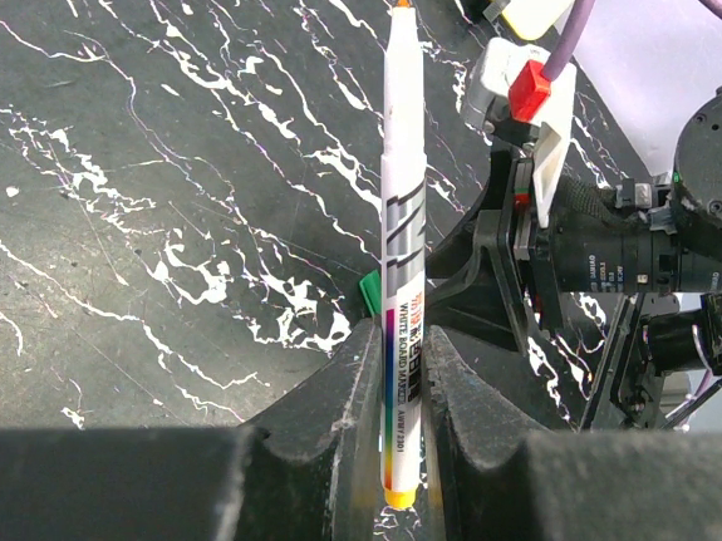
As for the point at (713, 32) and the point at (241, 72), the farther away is the point at (713, 32).
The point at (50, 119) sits 28 cm from the camera.
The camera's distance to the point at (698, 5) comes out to 57 cm.
